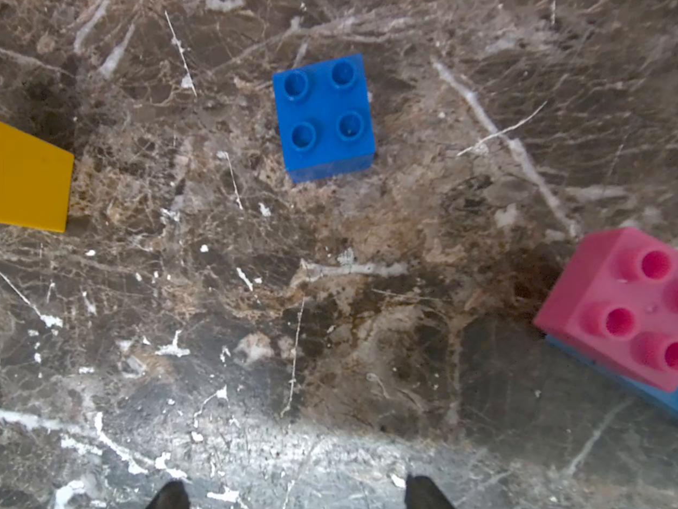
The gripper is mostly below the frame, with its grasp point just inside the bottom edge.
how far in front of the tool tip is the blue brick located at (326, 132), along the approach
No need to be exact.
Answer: Approximately 0.07 metres
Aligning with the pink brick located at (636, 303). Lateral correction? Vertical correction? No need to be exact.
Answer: 0.09 metres to the right / 0.04 metres up
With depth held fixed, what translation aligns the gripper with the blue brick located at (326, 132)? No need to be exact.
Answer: 0.01 metres to the right / 0.08 metres up
